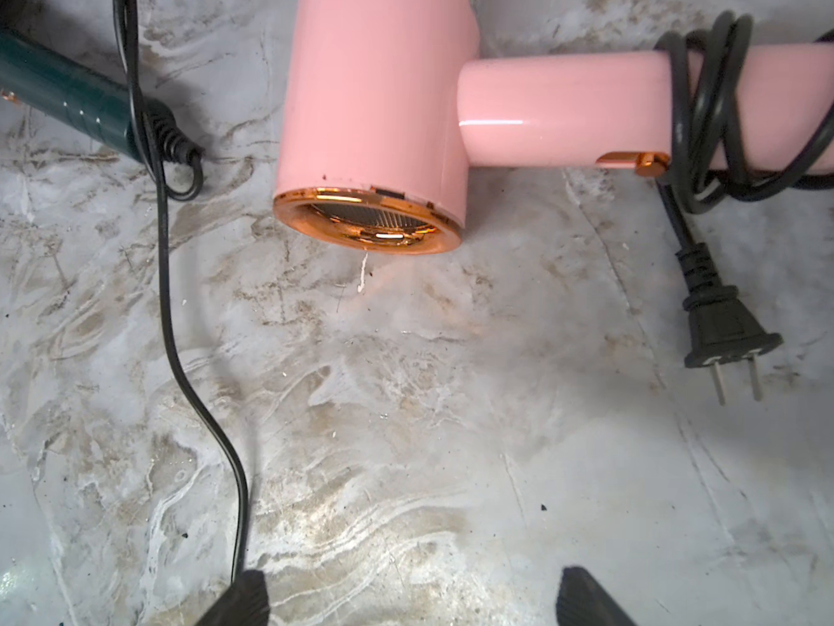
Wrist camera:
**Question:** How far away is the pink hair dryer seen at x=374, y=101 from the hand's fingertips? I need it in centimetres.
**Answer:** Roughly 13.2 cm.

